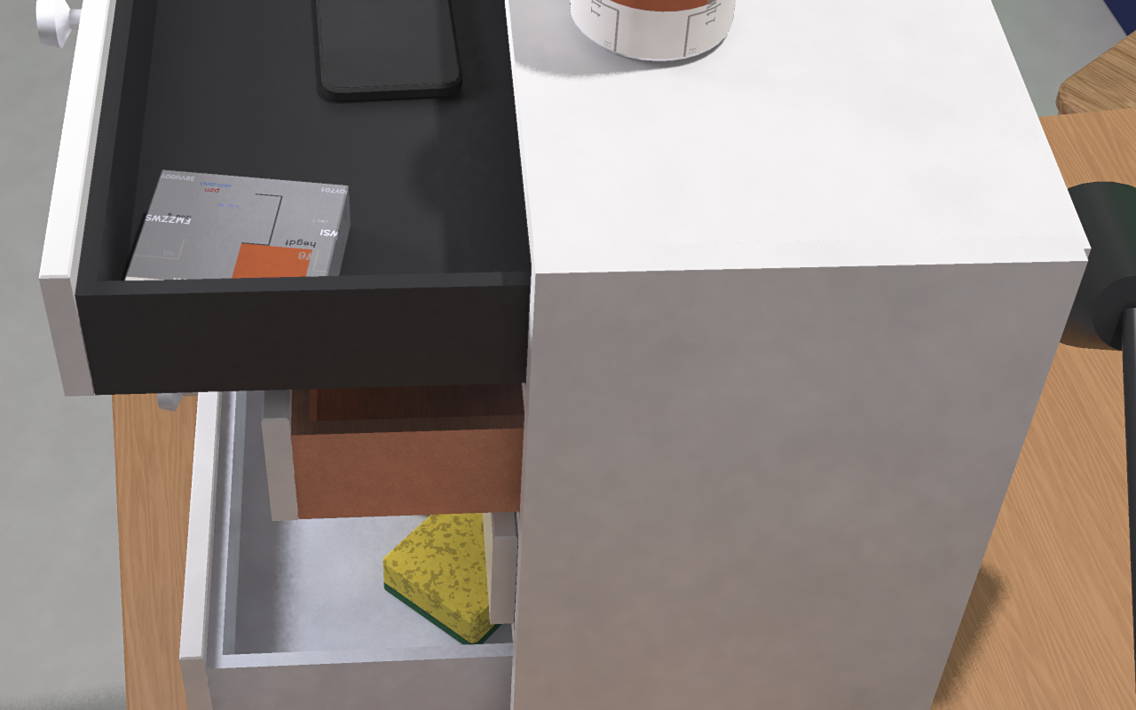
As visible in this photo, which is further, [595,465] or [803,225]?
[595,465]

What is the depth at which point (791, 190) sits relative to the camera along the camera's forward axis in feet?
2.483

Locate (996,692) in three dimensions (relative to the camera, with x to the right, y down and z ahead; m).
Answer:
(0.267, 0.210, 1.143)

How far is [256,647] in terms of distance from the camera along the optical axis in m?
1.011

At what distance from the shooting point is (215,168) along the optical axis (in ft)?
2.882

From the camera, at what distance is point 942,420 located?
2.627 ft

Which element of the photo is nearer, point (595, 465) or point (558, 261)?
point (558, 261)

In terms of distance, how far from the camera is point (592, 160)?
0.764 metres

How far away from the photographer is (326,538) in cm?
106.5

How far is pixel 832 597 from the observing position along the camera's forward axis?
89.2 cm

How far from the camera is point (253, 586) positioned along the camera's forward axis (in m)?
1.040

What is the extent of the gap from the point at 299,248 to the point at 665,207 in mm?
169

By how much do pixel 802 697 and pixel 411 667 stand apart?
204mm

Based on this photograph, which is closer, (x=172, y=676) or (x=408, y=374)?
(x=408, y=374)

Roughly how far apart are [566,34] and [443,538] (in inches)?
13.10

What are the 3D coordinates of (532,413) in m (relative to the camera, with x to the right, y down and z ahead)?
(-0.015, 0.025, 0.775)

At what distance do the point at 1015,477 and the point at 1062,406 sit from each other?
8.1cm
